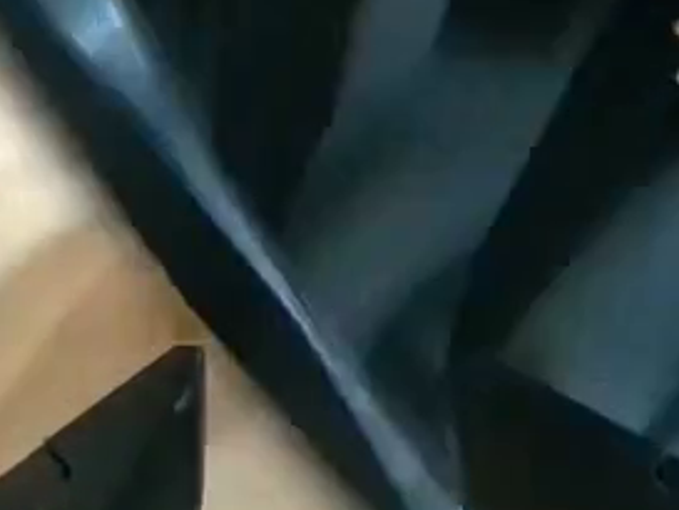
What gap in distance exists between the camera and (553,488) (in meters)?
0.078

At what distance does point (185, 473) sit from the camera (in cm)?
8.5

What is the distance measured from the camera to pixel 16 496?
0.063m

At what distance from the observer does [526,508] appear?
0.084 m

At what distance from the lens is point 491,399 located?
0.092 metres
